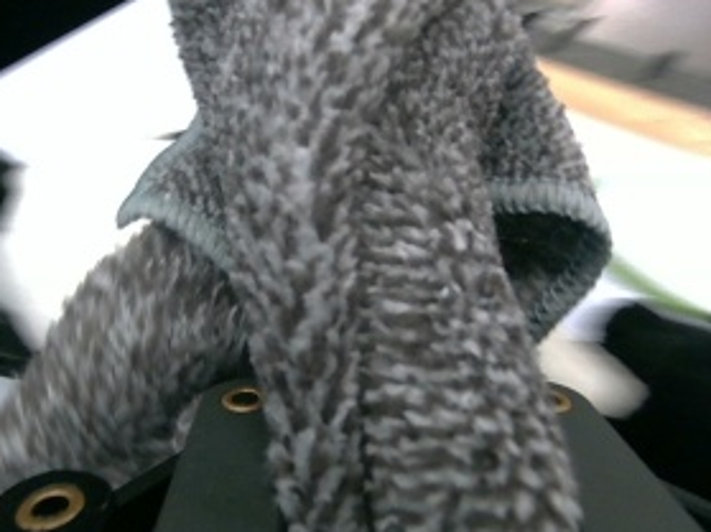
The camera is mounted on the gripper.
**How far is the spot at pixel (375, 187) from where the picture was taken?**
7 cm

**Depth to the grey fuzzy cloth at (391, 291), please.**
7 cm

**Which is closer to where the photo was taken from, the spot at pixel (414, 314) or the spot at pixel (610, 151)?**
The spot at pixel (414, 314)

